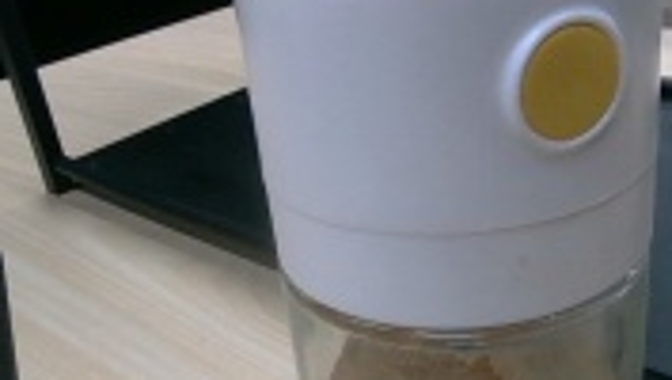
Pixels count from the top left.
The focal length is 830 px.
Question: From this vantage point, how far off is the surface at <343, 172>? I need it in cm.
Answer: About 11.1cm.

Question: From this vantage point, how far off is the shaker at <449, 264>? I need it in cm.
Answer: About 11.2cm.

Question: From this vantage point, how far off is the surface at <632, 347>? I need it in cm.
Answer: About 13.3cm.

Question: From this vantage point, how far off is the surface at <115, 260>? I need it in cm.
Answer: About 33.7cm.

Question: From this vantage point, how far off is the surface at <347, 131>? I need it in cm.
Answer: About 10.8cm.

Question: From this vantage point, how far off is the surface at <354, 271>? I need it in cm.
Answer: About 11.8cm.

